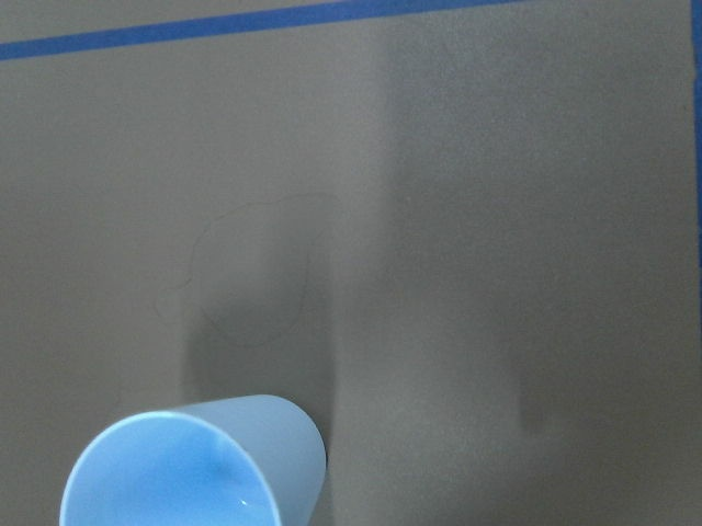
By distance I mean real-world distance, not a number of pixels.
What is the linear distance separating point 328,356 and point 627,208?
0.146m

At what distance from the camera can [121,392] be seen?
261 mm

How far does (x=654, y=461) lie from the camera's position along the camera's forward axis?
0.673 feet

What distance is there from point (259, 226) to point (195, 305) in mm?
52

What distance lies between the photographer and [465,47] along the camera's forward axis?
0.762ft

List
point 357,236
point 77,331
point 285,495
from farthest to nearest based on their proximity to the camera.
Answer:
point 77,331 > point 357,236 > point 285,495

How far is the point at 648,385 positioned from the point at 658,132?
10.6 centimetres

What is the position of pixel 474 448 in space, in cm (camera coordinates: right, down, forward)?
(5.4, 8.2, 22.1)

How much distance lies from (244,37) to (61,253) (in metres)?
0.151

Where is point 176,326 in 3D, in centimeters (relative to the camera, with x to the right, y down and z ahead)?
(-8.9, 3.3, 25.6)

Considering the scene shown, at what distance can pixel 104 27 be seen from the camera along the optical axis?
27.7 centimetres

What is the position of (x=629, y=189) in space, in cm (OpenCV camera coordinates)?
(11.7, -3.1, 21.3)

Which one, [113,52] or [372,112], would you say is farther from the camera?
[113,52]

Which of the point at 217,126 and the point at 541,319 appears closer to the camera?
the point at 541,319

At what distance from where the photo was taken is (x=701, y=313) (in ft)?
0.671

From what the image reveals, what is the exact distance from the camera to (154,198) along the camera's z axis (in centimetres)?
26.4

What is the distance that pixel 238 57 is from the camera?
25.8 cm

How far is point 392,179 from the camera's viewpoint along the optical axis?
236 millimetres

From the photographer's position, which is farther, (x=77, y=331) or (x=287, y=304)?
(x=77, y=331)

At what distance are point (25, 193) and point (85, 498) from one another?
0.187 m

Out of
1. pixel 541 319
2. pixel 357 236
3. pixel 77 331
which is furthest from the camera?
pixel 77 331

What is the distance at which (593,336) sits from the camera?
21.3 centimetres

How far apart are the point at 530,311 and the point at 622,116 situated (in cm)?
9.2
